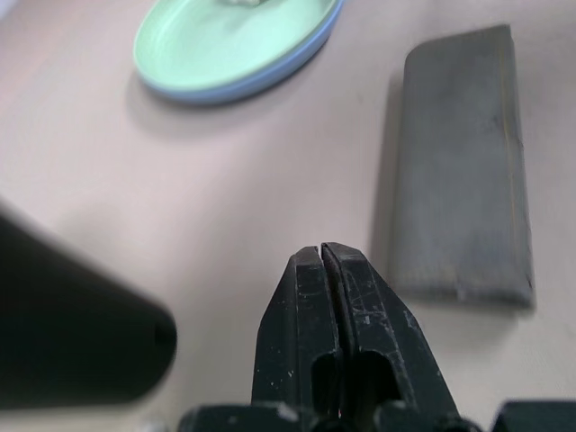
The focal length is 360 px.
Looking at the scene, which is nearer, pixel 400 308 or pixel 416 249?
pixel 400 308

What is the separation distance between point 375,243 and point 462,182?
0.046m

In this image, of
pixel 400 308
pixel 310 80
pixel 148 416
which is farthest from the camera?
pixel 310 80

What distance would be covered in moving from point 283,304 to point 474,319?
4.16 inches

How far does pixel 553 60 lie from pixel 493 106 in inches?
2.28

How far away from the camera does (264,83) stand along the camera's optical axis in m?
0.239

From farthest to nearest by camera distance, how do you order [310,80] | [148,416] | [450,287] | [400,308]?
[310,80]
[148,416]
[450,287]
[400,308]

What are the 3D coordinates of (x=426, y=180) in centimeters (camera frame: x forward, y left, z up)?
(15.4, -6.0, 1.6)

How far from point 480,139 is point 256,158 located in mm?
124

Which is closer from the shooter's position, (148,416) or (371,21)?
(148,416)

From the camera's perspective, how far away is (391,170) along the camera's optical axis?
7.18 inches

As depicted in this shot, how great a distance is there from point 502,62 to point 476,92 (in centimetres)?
2.2

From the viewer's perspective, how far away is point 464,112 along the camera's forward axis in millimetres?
163

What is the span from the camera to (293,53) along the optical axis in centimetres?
23.0

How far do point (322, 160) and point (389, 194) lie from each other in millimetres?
45

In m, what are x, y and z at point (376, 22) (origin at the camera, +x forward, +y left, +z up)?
(0.242, -0.060, 0.133)

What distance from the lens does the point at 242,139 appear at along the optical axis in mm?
234

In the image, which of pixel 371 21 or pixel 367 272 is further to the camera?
pixel 371 21

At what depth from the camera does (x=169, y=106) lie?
0.280 m

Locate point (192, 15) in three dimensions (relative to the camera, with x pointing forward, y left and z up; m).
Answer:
(0.323, 0.088, 0.185)

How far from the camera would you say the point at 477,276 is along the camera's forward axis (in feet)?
0.425

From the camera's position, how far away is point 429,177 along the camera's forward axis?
15.4cm

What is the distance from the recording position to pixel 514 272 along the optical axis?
0.127m
